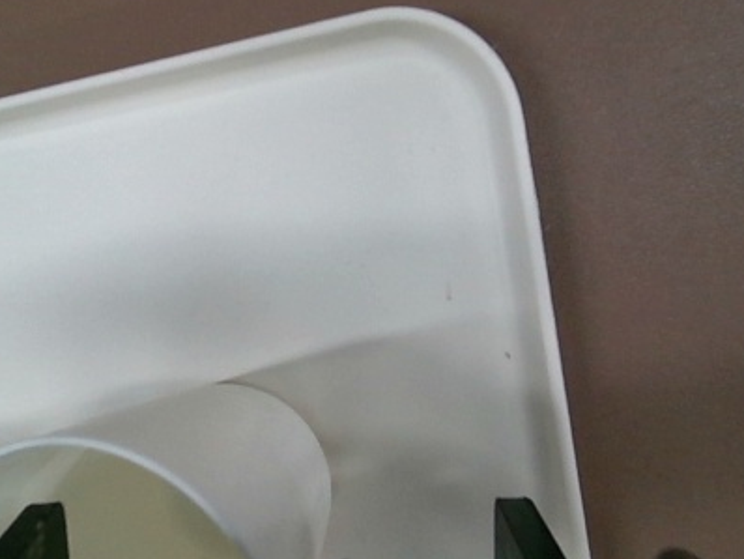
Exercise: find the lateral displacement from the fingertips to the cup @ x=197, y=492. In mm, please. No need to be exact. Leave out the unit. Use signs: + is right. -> -13
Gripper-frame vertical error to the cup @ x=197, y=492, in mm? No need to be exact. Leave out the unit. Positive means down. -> -20
